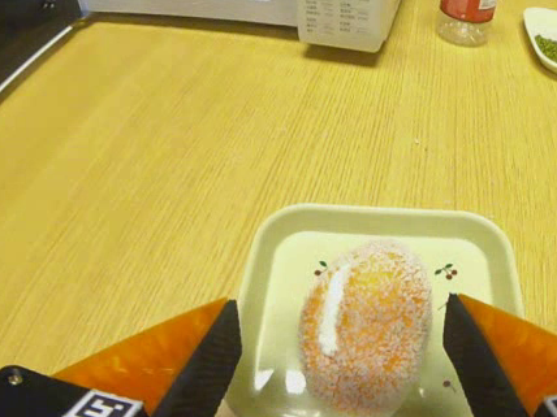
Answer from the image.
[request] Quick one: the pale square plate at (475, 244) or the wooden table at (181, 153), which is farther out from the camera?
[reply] the wooden table
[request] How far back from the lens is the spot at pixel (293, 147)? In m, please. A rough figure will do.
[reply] approx. 0.31 m
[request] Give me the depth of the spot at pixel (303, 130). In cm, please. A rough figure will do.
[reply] approx. 32 cm
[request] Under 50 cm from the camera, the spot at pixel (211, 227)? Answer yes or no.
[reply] yes
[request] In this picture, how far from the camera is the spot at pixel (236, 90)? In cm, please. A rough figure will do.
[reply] approx. 35 cm
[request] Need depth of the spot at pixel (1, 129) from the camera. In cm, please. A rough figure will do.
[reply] approx. 35 cm
